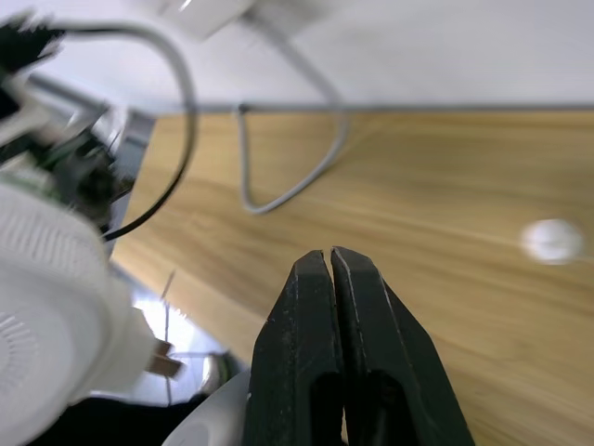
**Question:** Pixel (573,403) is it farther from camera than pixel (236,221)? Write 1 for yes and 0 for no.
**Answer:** 0

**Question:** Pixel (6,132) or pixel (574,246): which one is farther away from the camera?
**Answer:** pixel (574,246)

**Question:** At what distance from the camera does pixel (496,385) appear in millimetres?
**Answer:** 249

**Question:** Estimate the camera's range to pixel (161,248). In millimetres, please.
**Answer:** 616

